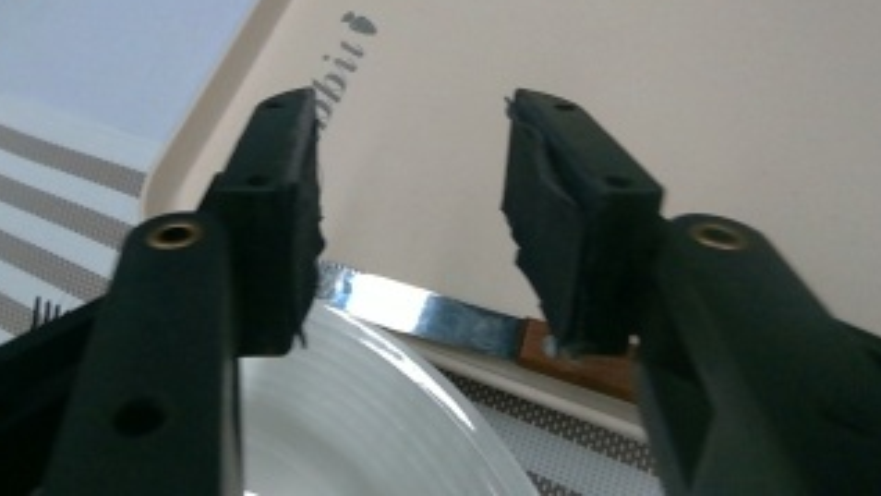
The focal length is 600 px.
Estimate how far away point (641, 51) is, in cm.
21.3
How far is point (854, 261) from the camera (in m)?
0.160
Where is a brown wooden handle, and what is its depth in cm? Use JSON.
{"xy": [605, 375], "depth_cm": 15.4}
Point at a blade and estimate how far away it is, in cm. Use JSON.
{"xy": [375, 297], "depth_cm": 19.2}
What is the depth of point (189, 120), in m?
0.248
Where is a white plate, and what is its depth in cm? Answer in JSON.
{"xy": [364, 425], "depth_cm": 14.9}
